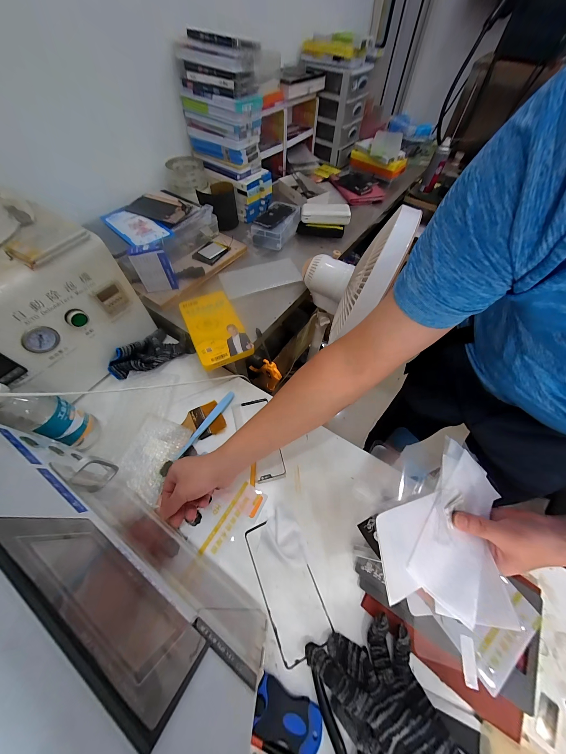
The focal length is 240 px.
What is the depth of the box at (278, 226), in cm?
69.3
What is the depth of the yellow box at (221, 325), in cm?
50.0
